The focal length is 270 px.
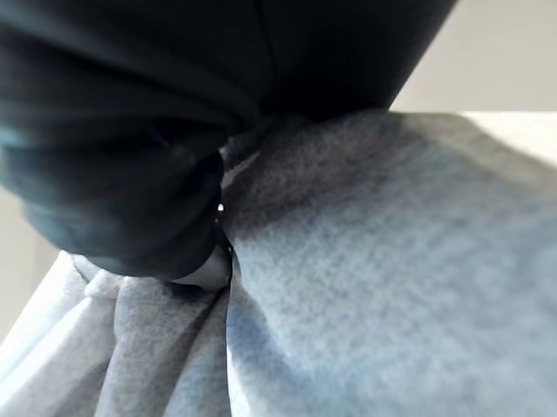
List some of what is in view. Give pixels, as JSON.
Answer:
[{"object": "grey cloth", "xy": [392, 278]}]

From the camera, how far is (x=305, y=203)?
0.314 feet

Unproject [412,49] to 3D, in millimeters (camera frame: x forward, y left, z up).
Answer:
(71, -38, 44)

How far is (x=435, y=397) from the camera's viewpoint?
0.060 m

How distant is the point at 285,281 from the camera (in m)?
0.093

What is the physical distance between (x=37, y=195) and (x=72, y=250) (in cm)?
2.3

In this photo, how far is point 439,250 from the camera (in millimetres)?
69

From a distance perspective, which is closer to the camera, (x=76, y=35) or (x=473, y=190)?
(x=76, y=35)

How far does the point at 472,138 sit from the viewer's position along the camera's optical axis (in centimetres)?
7.2

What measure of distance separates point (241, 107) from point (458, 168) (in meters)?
0.059

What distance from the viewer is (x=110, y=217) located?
0.240 feet

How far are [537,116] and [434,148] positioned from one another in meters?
0.027

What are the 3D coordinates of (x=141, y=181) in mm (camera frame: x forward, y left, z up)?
(67, 30, 10)

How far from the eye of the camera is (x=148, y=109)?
61 millimetres

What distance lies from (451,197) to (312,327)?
2.05 inches

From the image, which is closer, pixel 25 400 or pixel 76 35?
pixel 76 35

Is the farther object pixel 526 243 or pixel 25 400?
pixel 25 400

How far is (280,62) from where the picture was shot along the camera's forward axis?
7.1 centimetres
